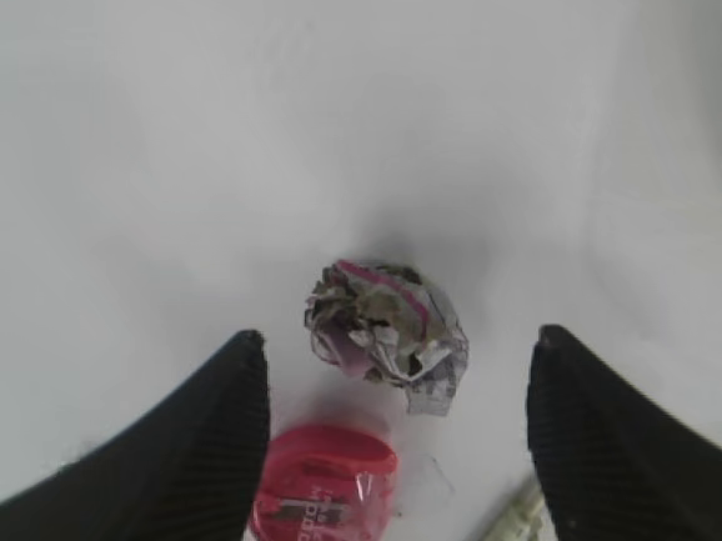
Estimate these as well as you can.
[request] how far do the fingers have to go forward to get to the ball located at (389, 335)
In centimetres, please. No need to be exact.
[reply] 3
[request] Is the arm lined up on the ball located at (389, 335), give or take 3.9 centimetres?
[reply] Yes
